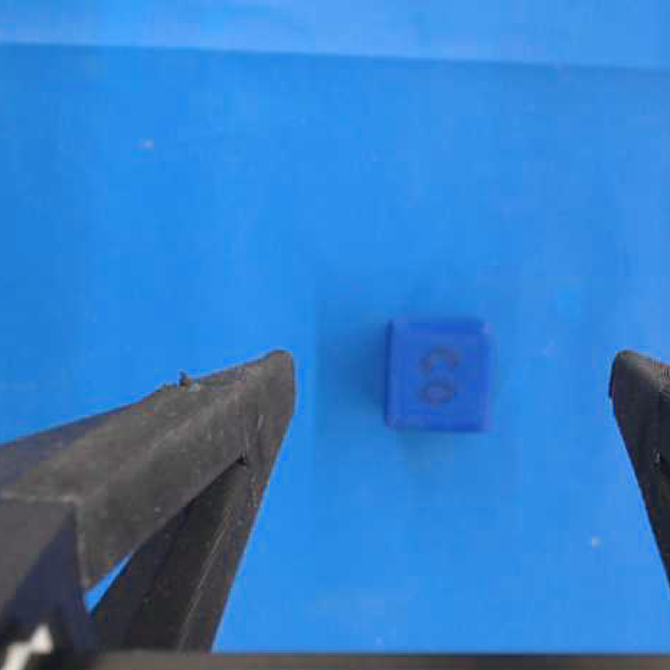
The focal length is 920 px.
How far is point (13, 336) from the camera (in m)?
0.36
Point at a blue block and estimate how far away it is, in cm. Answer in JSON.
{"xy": [437, 372], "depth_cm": 31.7}
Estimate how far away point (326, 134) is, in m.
0.36
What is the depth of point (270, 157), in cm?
36.0
